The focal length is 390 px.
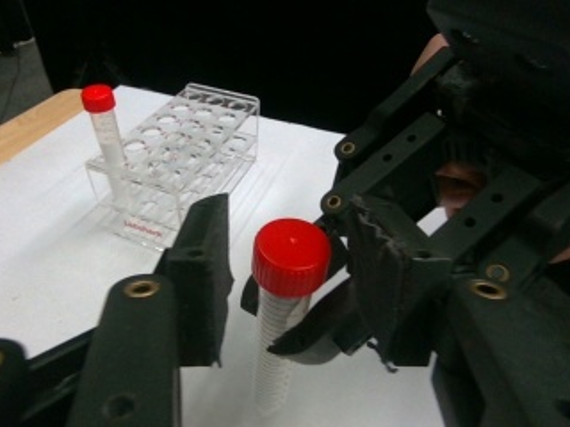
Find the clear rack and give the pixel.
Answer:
[187,152]

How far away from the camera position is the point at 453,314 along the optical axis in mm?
71

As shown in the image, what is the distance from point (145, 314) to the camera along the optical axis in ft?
0.204

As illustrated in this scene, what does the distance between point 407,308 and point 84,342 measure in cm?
6.0

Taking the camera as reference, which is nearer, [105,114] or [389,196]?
[389,196]

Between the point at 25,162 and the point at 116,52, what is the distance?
3.424ft

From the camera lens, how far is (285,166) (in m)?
0.417

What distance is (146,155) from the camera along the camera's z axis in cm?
29.7

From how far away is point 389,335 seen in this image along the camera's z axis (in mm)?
79

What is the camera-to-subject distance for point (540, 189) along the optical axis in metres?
0.116

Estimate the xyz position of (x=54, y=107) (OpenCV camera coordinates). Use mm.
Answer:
(-319, -147, 507)

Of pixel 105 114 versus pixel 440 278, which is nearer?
pixel 440 278

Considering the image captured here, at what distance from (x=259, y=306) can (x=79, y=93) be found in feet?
1.782

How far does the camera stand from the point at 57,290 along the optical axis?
0.906ft

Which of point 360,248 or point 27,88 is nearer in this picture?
point 360,248

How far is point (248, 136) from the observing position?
0.403 metres

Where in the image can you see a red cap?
(289, 257)

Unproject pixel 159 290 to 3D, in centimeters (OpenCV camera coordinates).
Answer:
(-2.3, 1.4, 6.8)

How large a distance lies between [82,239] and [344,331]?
273 millimetres
